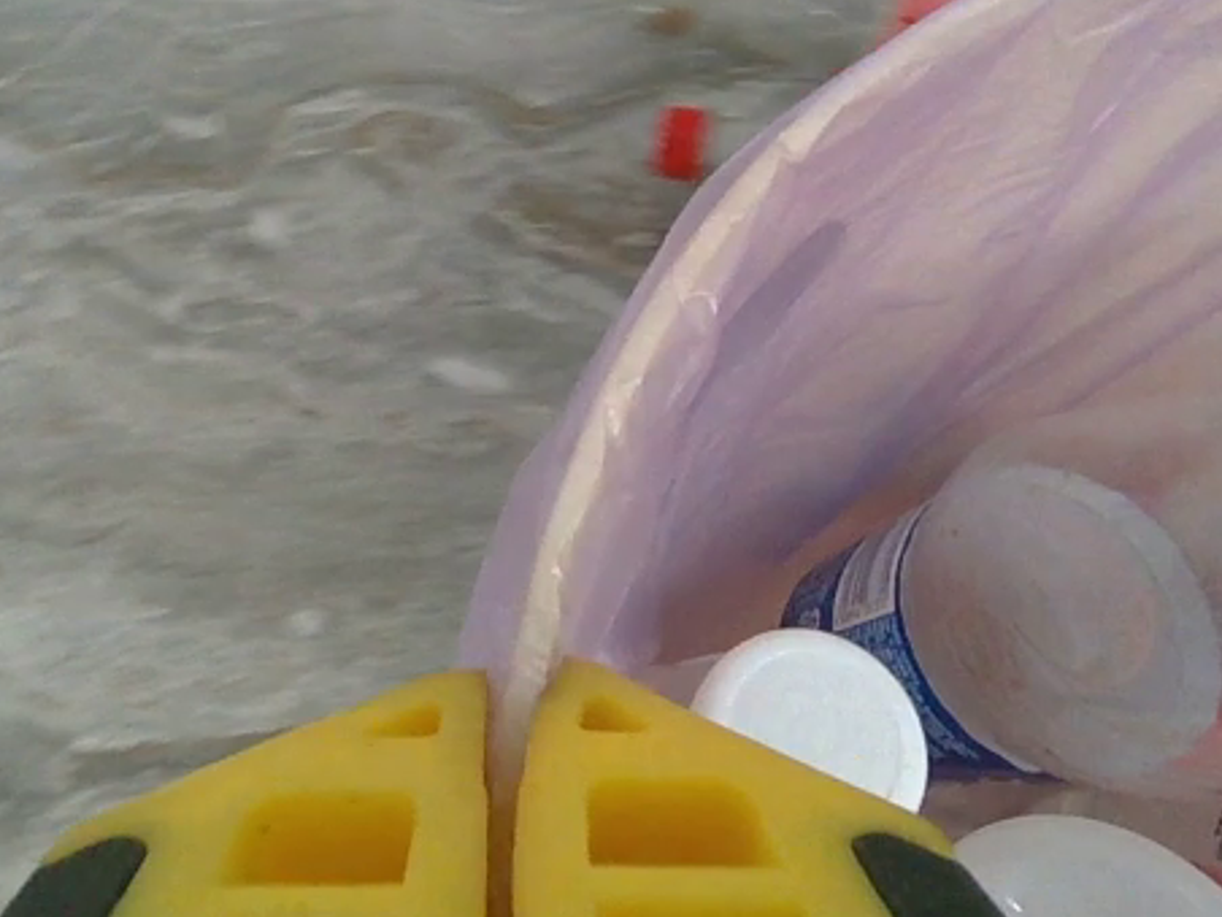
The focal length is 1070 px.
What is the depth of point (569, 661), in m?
0.09
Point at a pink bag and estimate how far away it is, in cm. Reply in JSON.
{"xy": [1055, 204], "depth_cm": 16.4}
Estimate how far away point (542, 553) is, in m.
0.09
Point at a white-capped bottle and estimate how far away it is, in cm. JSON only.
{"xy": [1063, 545], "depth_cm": 18.1}
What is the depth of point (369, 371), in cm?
42.7
